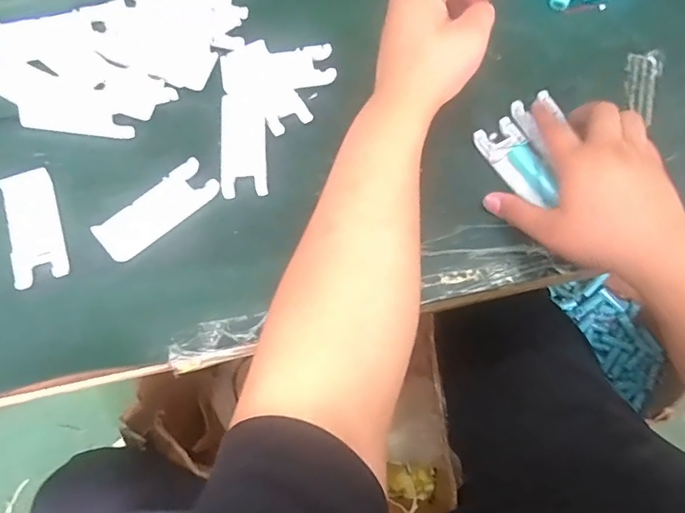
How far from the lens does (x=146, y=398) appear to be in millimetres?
594

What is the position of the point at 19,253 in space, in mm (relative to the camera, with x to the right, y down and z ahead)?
(-268, -3, 429)

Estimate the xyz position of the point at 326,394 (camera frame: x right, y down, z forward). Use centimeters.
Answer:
(-1.0, 8.8, 32.8)

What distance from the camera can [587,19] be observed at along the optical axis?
54.2cm

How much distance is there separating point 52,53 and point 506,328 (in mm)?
542

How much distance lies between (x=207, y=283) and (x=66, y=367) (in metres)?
0.122

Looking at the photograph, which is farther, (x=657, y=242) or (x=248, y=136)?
(x=248, y=136)

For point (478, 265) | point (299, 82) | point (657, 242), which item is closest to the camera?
point (657, 242)

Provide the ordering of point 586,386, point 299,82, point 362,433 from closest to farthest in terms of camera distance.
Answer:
point 362,433 → point 299,82 → point 586,386

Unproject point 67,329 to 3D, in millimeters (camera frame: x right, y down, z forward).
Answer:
(-216, 57, 407)

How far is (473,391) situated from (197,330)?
31.5 centimetres

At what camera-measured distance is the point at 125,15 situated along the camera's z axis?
19.94 inches

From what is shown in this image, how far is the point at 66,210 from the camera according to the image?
0.448 metres

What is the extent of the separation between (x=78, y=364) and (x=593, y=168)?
0.422 meters

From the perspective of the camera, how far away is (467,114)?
47.6 cm

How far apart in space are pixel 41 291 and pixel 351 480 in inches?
11.53

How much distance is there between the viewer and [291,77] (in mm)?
490

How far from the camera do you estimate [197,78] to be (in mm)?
499

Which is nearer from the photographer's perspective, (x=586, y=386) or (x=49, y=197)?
(x=49, y=197)

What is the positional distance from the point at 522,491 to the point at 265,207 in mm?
375

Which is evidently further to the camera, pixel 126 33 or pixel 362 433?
pixel 126 33

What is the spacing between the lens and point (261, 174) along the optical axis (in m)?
0.458

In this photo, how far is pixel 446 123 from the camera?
1.545ft
